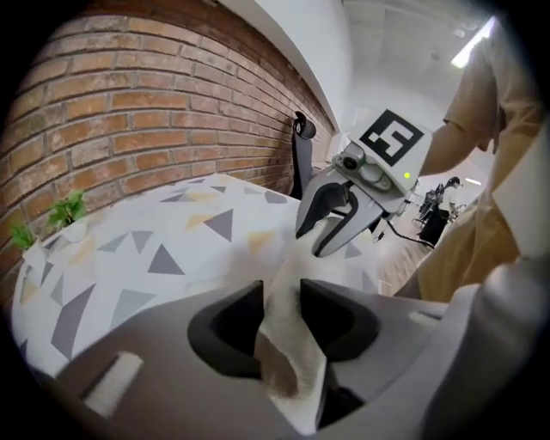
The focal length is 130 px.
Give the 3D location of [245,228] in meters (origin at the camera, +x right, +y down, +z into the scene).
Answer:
(-0.058, 0.019, 0.241)

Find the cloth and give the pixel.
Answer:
(288,339)

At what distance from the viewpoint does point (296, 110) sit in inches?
30.92

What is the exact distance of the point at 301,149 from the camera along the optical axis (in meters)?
0.77

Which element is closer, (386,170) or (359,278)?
(386,170)

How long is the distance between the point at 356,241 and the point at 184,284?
316mm

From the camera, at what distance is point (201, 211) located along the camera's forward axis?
0.856ft

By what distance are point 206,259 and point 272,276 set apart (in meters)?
0.10

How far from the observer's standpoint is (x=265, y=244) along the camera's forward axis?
212 millimetres

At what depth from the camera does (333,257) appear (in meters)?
0.15

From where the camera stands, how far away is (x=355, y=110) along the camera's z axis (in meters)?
1.71

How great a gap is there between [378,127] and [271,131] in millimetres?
736

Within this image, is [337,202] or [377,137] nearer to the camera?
[377,137]

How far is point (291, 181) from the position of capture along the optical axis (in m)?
1.26

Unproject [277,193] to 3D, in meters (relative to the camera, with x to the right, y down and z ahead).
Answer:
(0.004, -0.077, 0.405)

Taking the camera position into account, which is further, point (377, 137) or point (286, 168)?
point (286, 168)

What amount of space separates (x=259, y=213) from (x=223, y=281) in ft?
0.58

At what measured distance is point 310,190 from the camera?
6.83 inches
